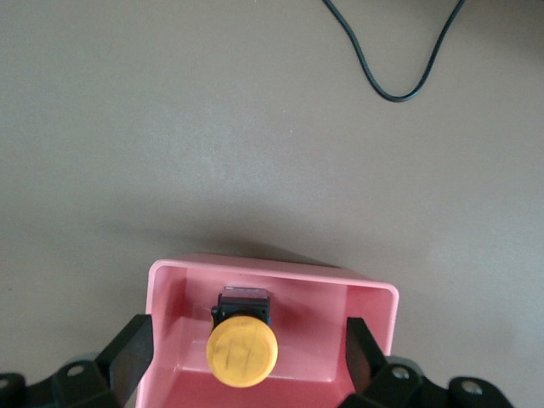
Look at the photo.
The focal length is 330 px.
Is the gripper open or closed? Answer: The gripper is open.
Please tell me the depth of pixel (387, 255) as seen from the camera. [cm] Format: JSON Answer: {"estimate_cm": 26.4}
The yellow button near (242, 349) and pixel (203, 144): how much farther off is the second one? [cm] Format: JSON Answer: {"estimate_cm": 7.7}
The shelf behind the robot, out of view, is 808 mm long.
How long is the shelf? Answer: 808 mm
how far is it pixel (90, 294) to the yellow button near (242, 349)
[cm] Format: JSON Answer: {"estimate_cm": 14.3}
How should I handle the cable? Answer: Gently, without yanking or kinking it.
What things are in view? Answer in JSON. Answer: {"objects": ["pink bin", "round yellow object with a black base", "dark cable", "black gripper fingers", "grey surface"]}
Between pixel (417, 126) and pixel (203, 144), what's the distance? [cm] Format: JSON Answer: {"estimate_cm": 17.0}
